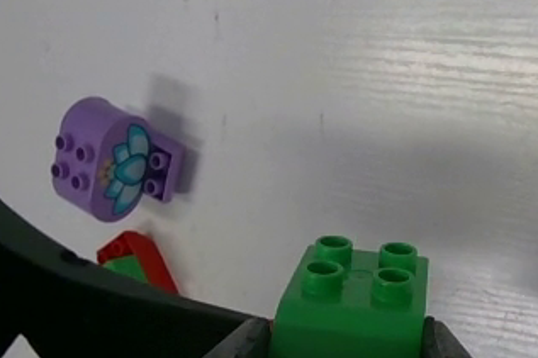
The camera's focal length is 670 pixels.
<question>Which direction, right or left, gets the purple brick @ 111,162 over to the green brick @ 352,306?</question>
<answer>right</answer>
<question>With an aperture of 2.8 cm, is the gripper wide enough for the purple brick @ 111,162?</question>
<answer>no</answer>
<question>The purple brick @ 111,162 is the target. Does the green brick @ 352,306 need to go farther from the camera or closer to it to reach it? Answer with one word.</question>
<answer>farther</answer>
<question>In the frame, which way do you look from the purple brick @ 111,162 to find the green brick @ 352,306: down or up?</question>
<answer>down</answer>
